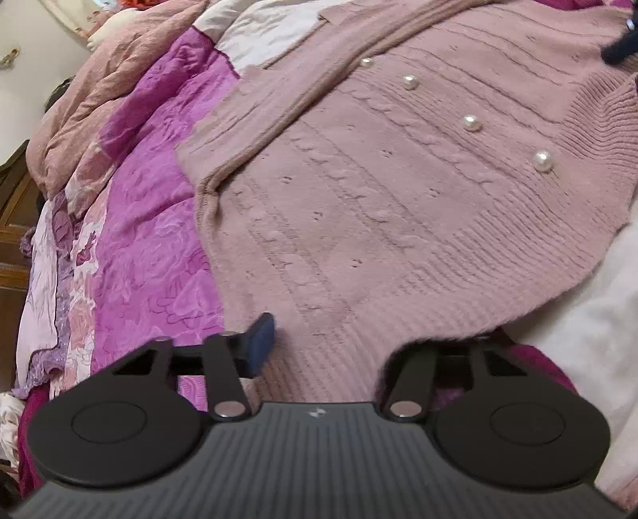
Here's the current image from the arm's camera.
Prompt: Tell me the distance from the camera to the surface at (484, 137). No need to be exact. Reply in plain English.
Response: In camera coordinates, the surface at (484, 137) has a depth of 17 cm.

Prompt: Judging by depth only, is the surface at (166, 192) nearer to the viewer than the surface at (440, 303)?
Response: no

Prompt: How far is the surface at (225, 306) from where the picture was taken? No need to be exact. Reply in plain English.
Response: The depth of the surface at (225, 306) is 20 cm.

